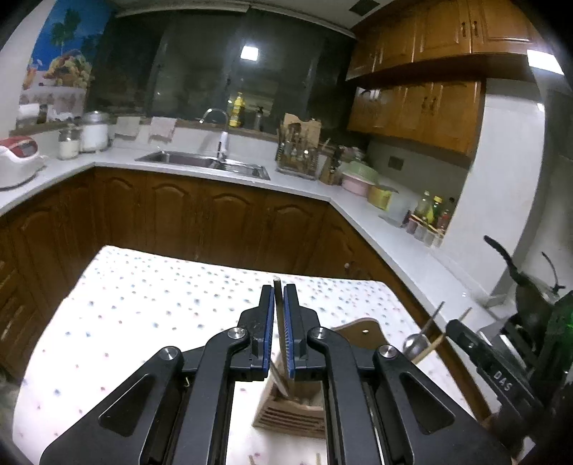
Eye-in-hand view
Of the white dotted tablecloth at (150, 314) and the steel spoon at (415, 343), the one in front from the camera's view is the steel spoon.
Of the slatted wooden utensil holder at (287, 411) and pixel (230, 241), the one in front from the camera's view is the slatted wooden utensil holder at (287, 411).
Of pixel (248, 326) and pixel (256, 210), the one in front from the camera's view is pixel (248, 326).
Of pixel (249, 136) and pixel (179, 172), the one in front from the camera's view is pixel (179, 172).
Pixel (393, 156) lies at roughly 142.5 centimetres from the camera.
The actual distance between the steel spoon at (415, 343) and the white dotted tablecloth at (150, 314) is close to 39.3 centimetres.
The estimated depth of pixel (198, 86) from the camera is 140.0 centimetres.
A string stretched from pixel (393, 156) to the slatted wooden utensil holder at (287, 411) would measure 171.9 centimetres.
